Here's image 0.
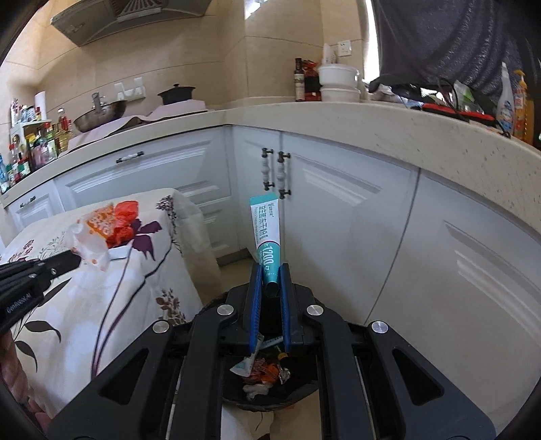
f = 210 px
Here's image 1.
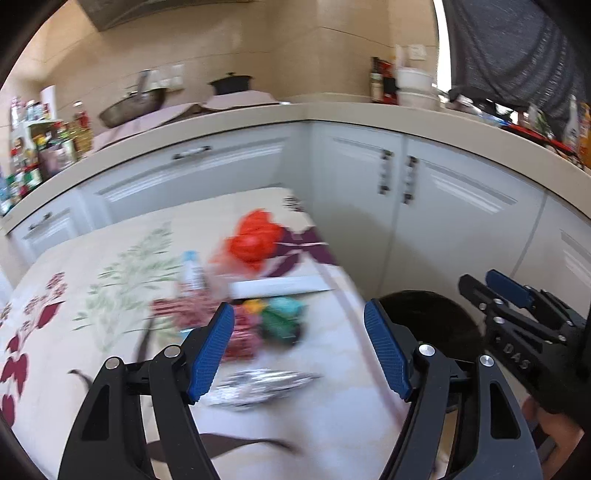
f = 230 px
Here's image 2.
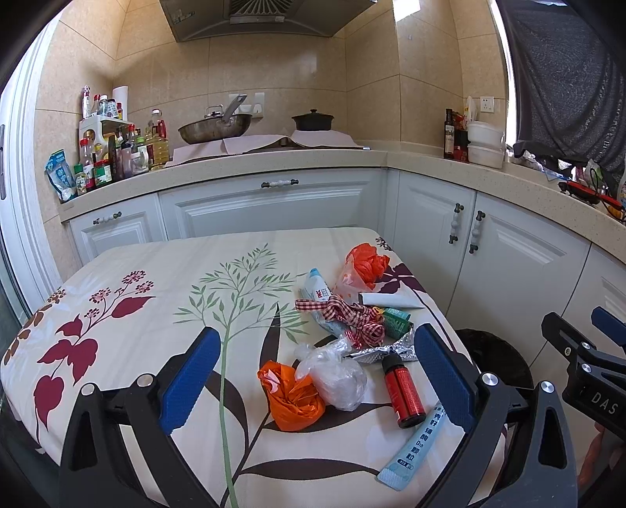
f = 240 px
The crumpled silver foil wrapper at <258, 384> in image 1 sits 0.137 meters from the camera.
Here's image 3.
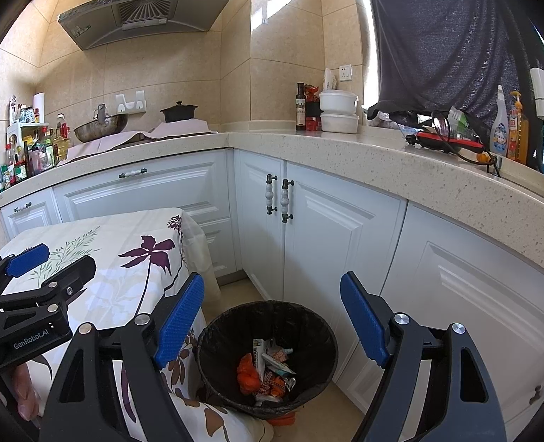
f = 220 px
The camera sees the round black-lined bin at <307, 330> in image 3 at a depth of 0.449 meters.
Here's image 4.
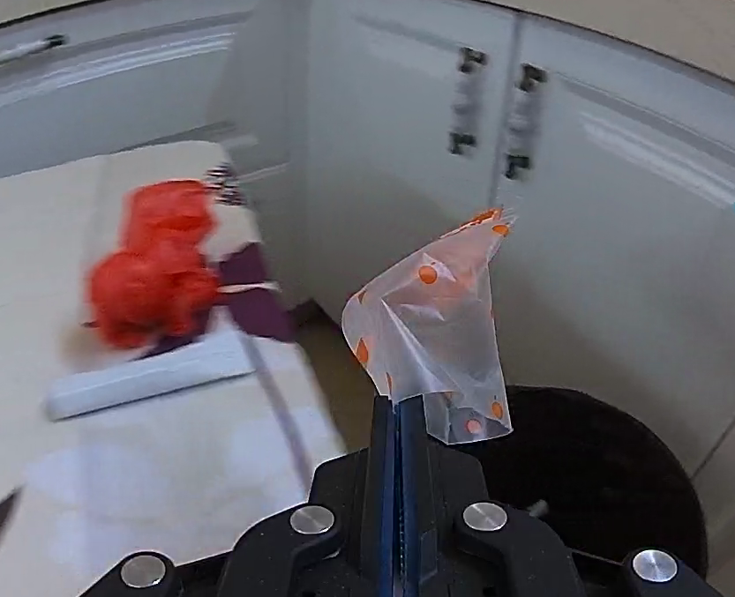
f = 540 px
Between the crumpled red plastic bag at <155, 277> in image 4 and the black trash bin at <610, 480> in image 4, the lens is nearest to the crumpled red plastic bag.
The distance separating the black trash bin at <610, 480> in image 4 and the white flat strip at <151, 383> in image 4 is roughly 0.411 meters.
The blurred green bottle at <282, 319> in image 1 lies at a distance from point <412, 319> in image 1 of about 0.406 meters.
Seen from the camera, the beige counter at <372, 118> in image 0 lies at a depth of 0.211 meters.
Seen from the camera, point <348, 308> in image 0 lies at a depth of 0.412 meters.
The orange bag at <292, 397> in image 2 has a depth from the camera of 0.159 meters.
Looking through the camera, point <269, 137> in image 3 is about 0.540 meters away.
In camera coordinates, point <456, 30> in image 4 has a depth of 0.522 meters.
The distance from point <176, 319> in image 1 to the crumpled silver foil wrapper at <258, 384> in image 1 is 0.078 meters.
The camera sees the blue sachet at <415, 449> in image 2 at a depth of 0.129 meters.
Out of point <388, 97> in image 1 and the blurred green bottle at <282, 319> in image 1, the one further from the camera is point <388, 97> in image 1.
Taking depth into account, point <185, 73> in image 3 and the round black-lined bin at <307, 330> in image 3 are 1.468 meters apart.
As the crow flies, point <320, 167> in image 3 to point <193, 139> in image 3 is 0.577 meters.
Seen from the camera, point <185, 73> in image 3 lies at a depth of 1.060 meters.
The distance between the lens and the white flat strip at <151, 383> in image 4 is 0.227 meters.
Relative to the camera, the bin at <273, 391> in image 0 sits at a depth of 0.312 meters.
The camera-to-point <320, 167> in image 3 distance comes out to 0.397 meters.
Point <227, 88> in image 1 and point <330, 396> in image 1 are 1.018 meters apart.
